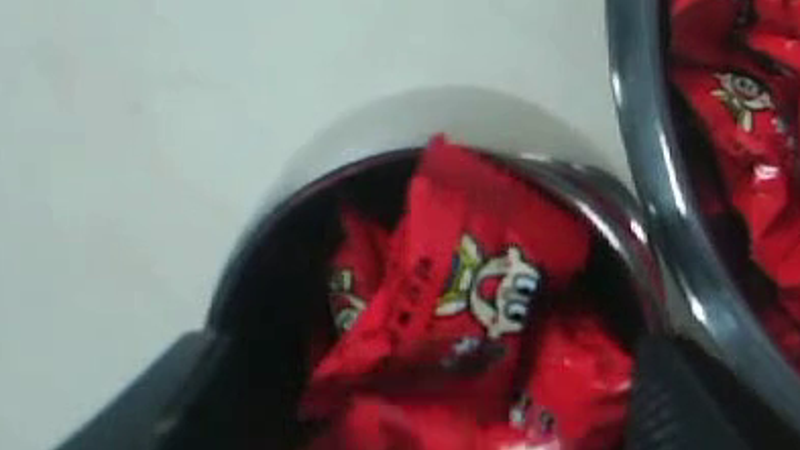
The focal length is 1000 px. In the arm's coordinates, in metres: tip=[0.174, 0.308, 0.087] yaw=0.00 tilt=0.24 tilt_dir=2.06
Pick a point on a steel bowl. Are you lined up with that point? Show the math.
Steel bowl: pixel (648, 96)
Going straight down, the gripper lands at: (450, 348)
Offset right in the picture ≈ 0.030 m
Offset up in the picture ≈ 0.031 m
Picture right, in the arm's axes = (cos(yaw), sin(yaw)) = (cos(0.00), sin(0.00)) = (1.000, 0.000)
Picture up, in the arm's axes = (-sin(yaw), cos(yaw)) = (0.000, 1.000)
Move = offset right · picture right + offset up · picture up = 0.030 · (1.000, 0.000) + 0.031 · (0.000, 1.000) = (0.030, 0.031) m
Goal = tip + move = (0.174, 0.308) + (0.030, 0.031) = (0.204, 0.339) m
Length of the move = √(0.030² + 0.031²) = 0.043 m
Lined up (within 0.02 m)? 0.043 ≥ 0.02, so no
